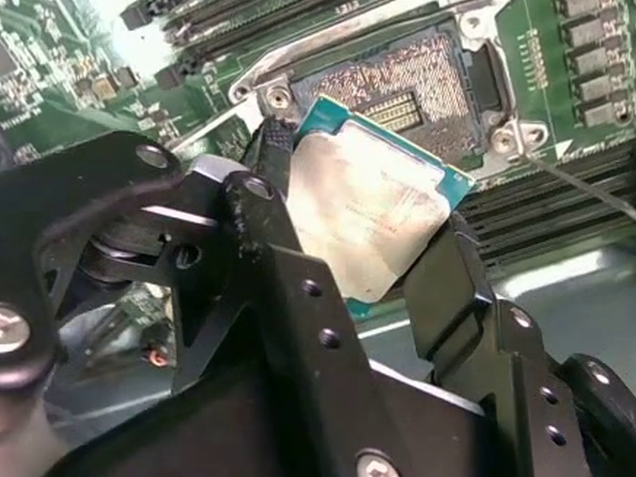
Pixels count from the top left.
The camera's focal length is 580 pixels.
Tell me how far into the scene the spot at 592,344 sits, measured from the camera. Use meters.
0.215m

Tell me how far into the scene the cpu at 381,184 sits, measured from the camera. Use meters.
0.139m

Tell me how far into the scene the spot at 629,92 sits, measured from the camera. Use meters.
0.206m

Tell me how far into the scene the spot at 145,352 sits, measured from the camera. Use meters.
0.257m

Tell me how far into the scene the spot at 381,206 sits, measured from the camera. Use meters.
0.141m

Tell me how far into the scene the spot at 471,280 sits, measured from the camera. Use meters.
0.127m

